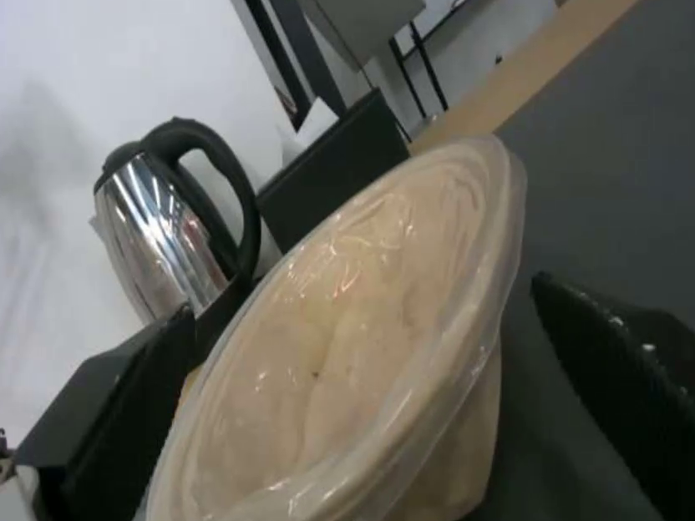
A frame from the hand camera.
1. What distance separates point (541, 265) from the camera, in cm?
Estimated at 23.8cm.
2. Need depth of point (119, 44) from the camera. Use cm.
Roughly 59.7cm.
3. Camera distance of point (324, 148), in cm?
56.5cm, roughly.
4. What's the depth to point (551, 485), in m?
0.144m, roughly.
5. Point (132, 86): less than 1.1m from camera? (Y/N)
Y
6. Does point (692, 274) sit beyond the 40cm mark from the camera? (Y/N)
N
